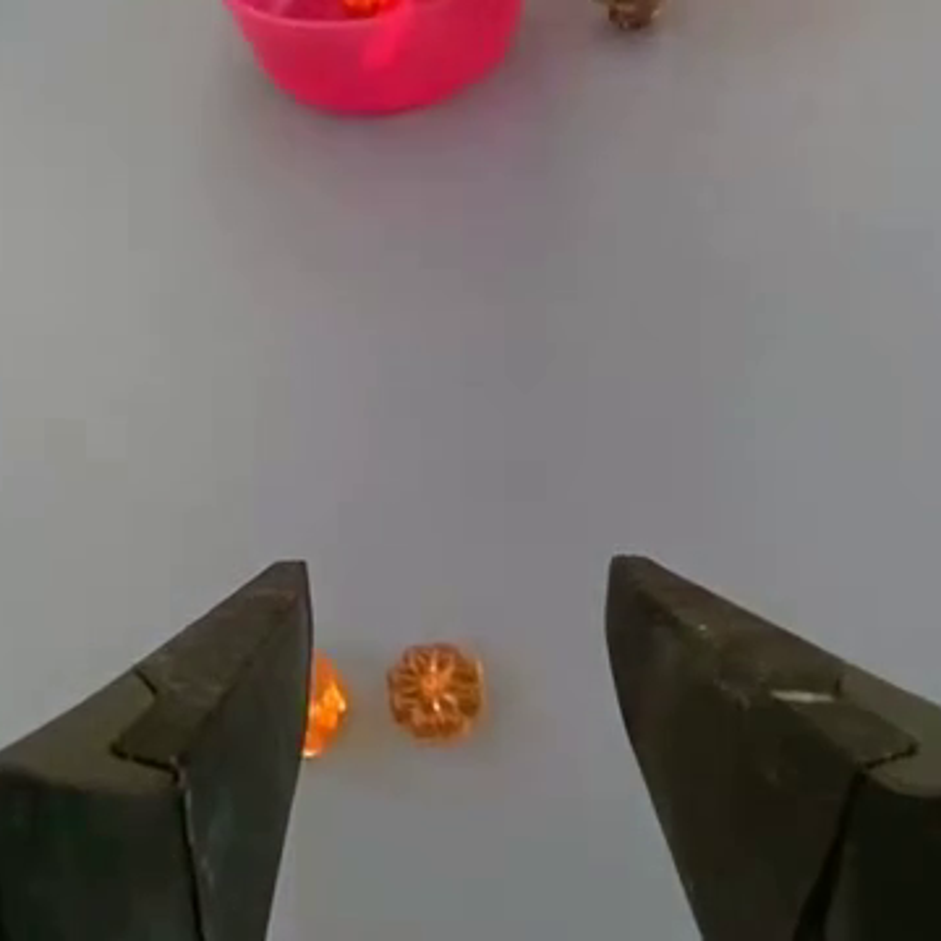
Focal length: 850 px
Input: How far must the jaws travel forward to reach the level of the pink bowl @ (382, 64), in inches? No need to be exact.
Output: 9 in
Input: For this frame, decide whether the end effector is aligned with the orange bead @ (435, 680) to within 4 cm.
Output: no
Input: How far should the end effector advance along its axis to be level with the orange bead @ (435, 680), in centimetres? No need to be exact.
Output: 8 cm
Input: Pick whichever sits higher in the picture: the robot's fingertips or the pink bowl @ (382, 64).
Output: the pink bowl @ (382, 64)
